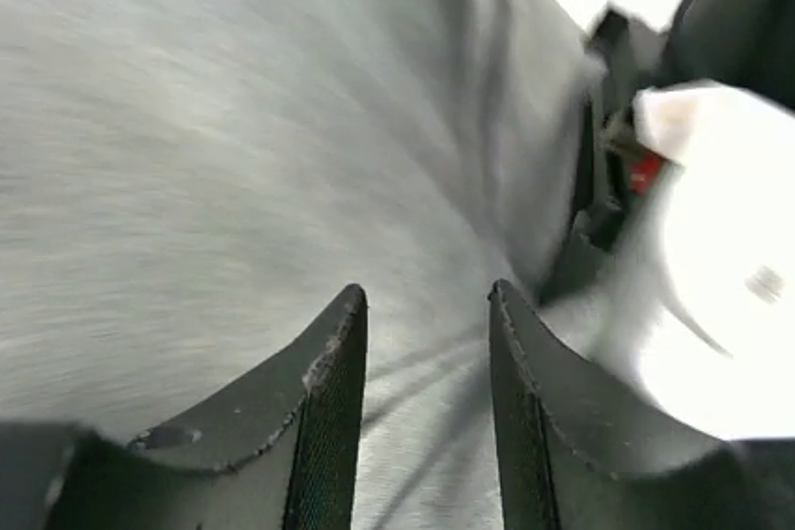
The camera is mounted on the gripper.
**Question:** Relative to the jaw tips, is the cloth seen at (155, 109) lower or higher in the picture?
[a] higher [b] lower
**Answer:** [a] higher

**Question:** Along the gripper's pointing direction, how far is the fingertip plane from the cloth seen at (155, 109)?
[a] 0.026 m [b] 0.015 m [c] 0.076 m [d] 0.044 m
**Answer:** [c] 0.076 m

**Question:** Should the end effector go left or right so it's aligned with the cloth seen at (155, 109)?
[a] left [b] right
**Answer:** [a] left

